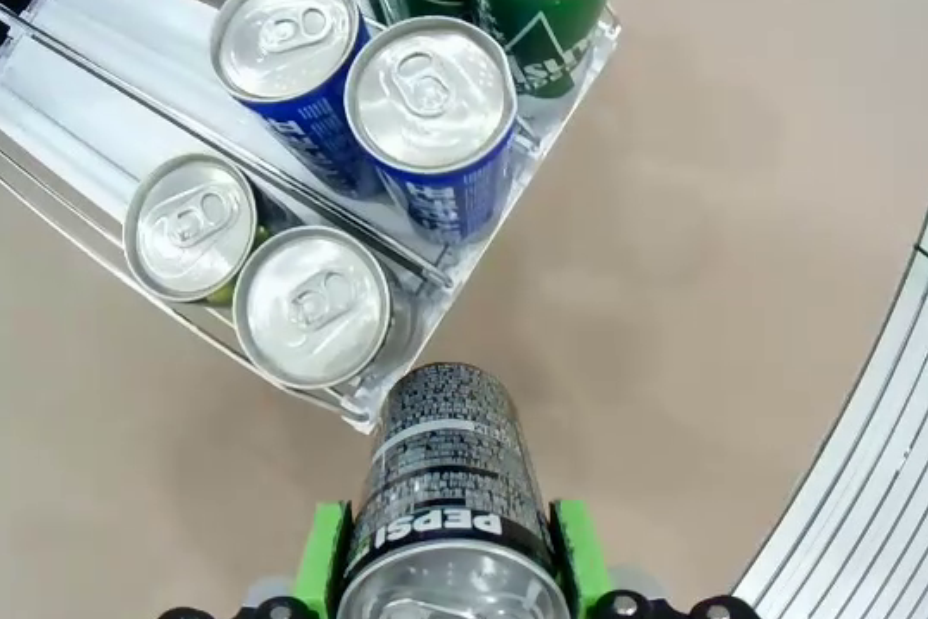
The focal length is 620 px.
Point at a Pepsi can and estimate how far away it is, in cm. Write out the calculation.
Pixel: (430, 100)
Edge pixels: (376, 167), (513, 83)
Apparent span = √((513 − 376)² + (167 − 83)²) = 161 px
Physical span ≈ 4.9 cm
Depth = focal length × physical span ÷ apparent span = 620 × 4.9 ÷ 161 = 18.9 cm
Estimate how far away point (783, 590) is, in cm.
43.8
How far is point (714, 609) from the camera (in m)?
0.098
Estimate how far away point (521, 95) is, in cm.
26.0
